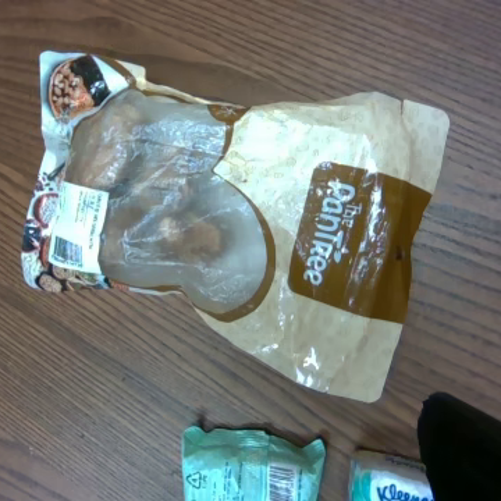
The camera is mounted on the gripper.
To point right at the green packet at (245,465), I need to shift 2.3 centimeters to the right and 14.0 centimeters down.
